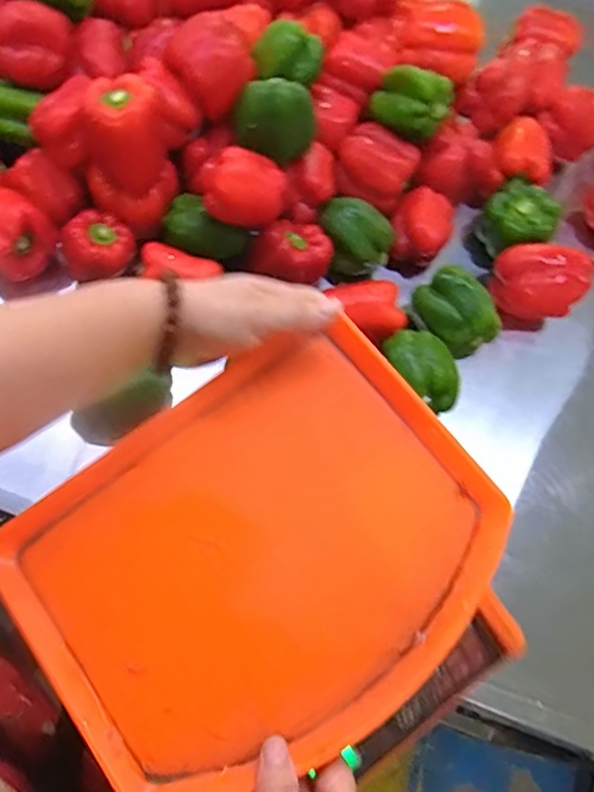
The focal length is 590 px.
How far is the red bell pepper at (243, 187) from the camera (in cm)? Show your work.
Edge pixels: (199, 187), (287, 187)
Actual span ~ 9.4 cm
Span in pixels = 287 - 199 = 88 px
Depth = focal length * actual span / span in pixels = 590 * 9.4 / 88 = 63.0 cm
